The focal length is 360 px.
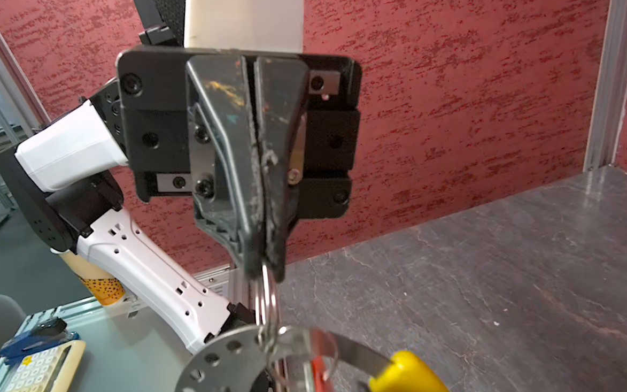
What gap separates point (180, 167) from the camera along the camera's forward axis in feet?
0.516

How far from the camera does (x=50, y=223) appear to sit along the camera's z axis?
37.3 centimetres

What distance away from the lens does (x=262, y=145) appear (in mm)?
103

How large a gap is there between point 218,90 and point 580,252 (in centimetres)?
68.4

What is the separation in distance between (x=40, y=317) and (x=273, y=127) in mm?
937

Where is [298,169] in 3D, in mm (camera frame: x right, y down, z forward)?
(-7, -10, 153)

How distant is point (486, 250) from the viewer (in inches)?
25.89

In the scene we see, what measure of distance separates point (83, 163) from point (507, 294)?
593 millimetres

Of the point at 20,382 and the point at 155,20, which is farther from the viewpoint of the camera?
the point at 20,382

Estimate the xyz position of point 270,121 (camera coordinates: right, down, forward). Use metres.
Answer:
(-0.014, -0.021, 0.111)

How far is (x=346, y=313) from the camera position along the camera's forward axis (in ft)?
2.003

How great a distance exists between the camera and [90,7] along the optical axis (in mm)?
530

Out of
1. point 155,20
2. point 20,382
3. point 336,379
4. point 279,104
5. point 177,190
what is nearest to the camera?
point 279,104

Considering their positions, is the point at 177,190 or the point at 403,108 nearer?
the point at 177,190

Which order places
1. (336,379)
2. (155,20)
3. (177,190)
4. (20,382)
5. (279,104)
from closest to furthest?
1. (279,104)
2. (177,190)
3. (155,20)
4. (336,379)
5. (20,382)

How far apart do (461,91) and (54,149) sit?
2.159 feet

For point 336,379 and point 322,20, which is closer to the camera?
point 336,379

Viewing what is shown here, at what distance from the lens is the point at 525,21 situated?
66.5cm

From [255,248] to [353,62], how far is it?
0.105 m

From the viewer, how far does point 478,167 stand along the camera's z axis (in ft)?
2.573

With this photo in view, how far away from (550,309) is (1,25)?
90.4 centimetres

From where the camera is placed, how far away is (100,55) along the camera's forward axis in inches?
22.08

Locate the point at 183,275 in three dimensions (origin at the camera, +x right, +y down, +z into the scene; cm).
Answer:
(-16.2, 9.1, 43.2)
